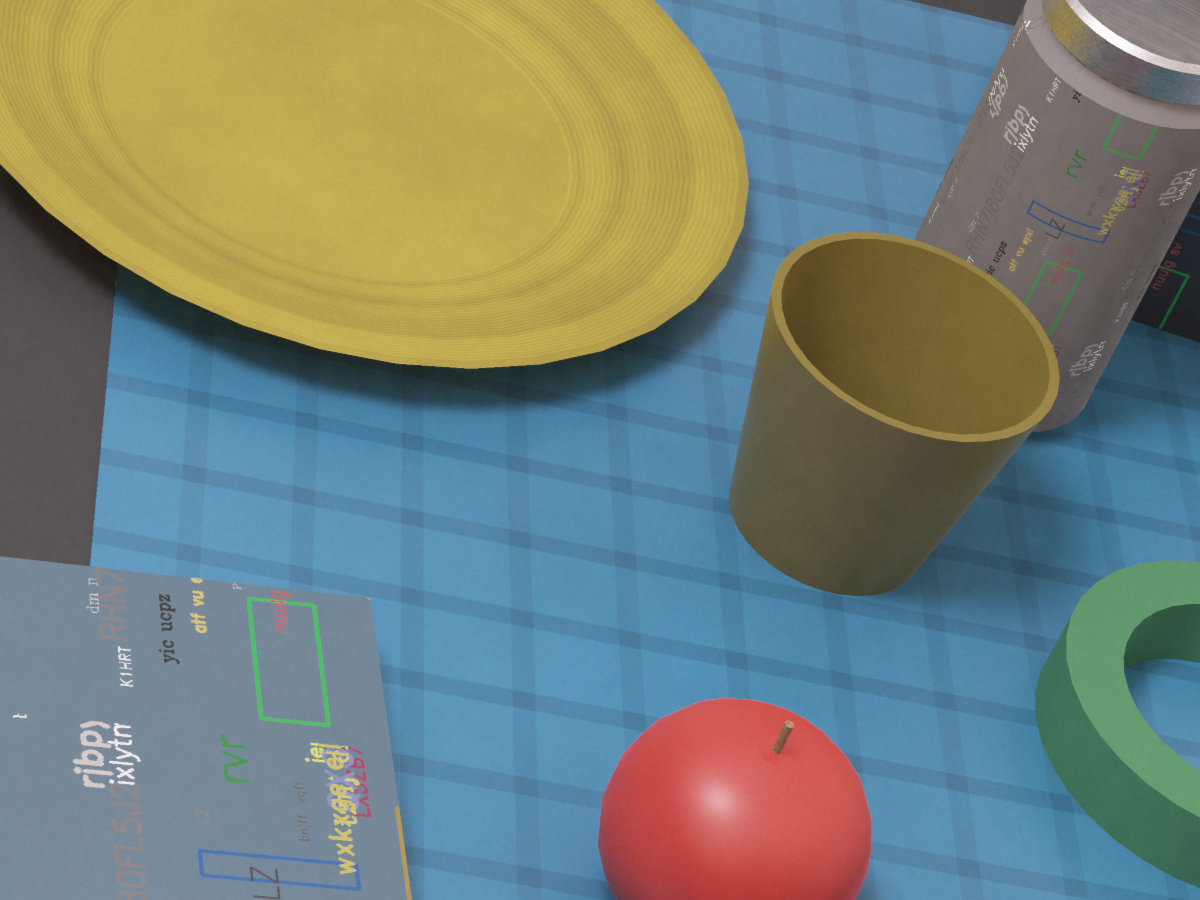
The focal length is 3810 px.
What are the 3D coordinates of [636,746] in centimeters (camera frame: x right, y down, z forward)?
(0.9, 7.6, 97.7)

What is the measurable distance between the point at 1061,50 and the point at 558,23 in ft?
0.698

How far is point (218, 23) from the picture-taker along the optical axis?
1217 millimetres

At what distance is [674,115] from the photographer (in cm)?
123.7

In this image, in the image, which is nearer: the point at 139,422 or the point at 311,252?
the point at 139,422

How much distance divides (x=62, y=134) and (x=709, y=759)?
314mm

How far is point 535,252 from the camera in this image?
1180mm

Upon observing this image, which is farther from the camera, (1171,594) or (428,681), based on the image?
(1171,594)

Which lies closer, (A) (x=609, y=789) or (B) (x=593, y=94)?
(A) (x=609, y=789)

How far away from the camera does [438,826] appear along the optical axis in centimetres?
100.0

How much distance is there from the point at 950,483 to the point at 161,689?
24.1 cm

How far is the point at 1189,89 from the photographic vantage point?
110.2 cm

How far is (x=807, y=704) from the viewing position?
1.077 meters

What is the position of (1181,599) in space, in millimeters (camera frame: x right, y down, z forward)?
(171, 44, 1123)

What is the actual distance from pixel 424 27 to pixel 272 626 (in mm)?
311

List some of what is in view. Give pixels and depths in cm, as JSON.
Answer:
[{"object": "cup", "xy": [903, 361], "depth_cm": 113.7}]

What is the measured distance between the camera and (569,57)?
1.253 metres

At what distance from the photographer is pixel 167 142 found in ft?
3.824
